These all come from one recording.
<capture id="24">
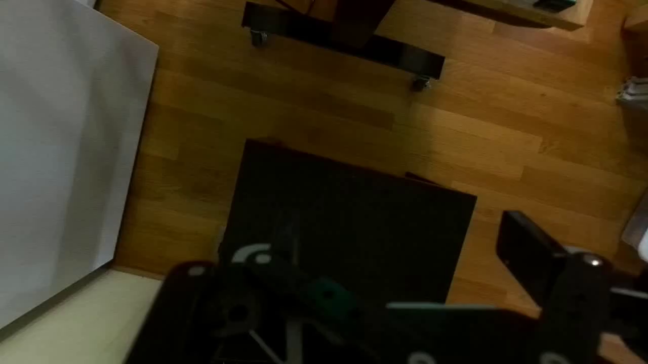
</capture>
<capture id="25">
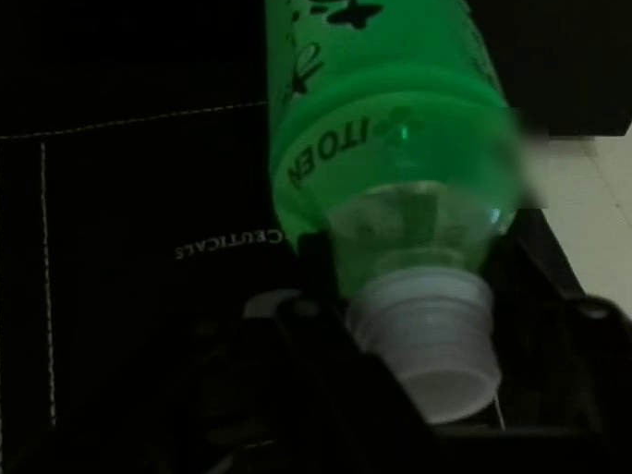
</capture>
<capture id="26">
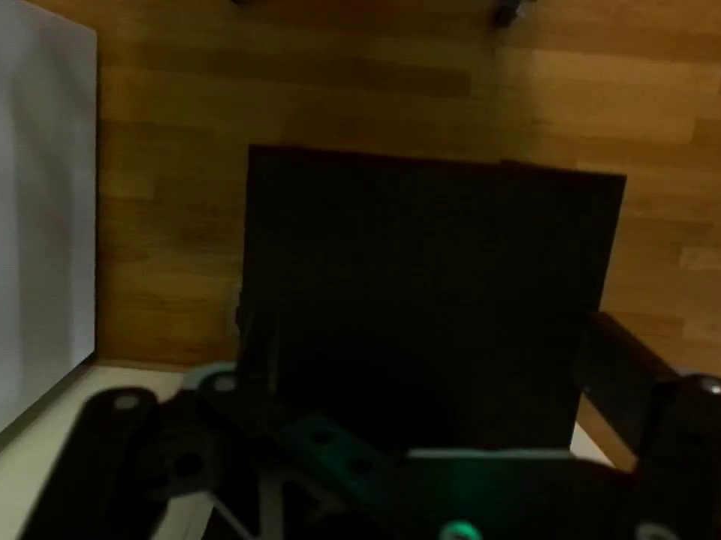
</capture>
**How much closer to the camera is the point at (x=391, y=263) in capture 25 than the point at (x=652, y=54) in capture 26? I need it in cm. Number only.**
105.8

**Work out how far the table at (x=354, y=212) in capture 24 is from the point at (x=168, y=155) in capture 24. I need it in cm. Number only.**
75.0

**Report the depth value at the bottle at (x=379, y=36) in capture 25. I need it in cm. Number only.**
17.6

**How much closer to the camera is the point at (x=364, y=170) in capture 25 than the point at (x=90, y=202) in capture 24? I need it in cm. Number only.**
90.1

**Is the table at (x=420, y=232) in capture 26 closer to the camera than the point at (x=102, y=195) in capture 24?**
Yes.

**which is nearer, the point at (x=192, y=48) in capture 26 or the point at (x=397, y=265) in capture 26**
point at (x=397, y=265) in capture 26

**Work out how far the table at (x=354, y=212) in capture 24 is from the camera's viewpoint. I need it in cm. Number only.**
84.4

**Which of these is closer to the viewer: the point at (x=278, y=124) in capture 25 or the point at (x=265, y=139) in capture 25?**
point at (x=278, y=124) in capture 25

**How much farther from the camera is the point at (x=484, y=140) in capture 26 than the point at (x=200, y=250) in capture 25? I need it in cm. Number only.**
92.0

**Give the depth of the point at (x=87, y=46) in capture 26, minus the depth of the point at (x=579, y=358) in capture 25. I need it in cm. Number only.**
101.7

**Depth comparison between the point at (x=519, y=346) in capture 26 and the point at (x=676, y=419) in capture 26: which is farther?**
point at (x=519, y=346) in capture 26

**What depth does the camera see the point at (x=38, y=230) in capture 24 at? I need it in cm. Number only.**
89.9

